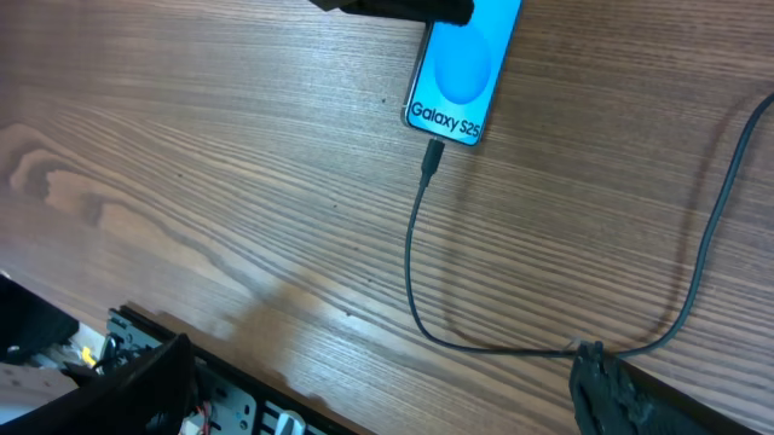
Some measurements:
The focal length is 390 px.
Relative to the jaws, the side-to-side position of the charger @ 432,158 is 0.04 m to the right.
The remaining forward travel before the fingers are even with the charger @ 432,158 is 0.23 m.
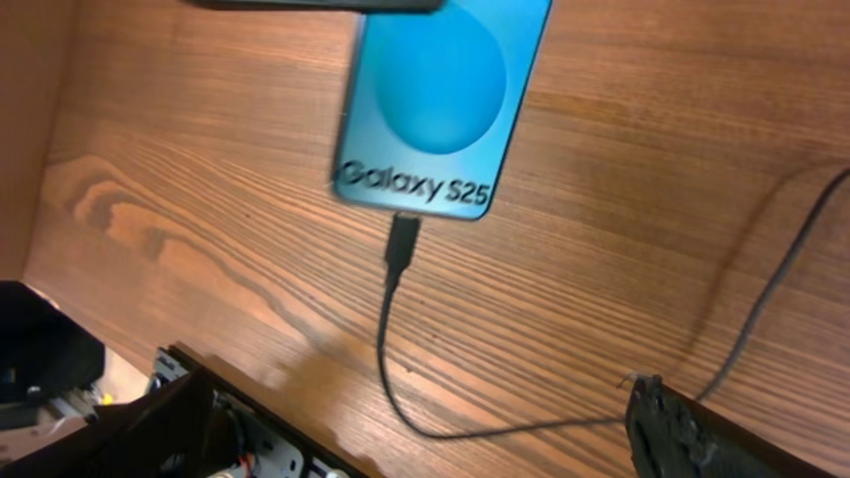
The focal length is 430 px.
The remaining forward travel before the fingers are even with the phone @ 438,93 is 0.10 m.
